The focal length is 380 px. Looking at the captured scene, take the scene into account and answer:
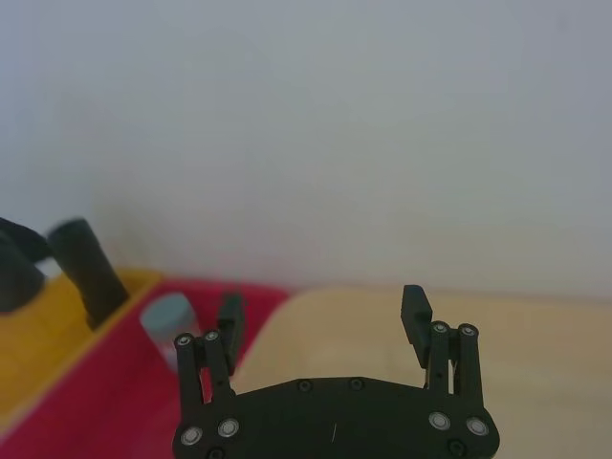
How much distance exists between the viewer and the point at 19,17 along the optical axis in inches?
14.29

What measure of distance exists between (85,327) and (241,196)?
325mm

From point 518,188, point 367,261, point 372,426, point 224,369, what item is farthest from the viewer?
point 367,261

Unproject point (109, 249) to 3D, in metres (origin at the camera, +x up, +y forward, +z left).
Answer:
(-0.026, 0.500, 0.266)

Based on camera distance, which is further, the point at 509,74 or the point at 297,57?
the point at 297,57

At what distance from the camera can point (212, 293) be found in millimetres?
420

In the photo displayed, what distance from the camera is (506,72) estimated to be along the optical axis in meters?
0.235

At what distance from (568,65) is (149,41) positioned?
0.319 m

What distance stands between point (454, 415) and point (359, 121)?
0.746 ft

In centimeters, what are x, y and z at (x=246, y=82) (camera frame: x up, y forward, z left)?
(12.1, 30.8, 5.1)

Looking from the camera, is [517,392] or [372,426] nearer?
[372,426]

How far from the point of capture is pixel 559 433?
288 millimetres

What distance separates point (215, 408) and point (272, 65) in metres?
0.256

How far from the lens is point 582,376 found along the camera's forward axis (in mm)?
313

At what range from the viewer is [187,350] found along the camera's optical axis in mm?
140

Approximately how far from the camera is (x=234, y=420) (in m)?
0.103

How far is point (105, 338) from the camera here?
1.261 ft

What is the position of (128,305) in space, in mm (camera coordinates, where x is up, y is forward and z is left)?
(-86, 424, 203)

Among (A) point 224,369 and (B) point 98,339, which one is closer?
(A) point 224,369

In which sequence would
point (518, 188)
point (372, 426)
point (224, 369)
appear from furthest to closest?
point (518, 188), point (224, 369), point (372, 426)

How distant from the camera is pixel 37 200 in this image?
1.637 feet

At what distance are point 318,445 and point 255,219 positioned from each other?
30.2cm

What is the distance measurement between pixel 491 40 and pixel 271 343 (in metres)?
0.288
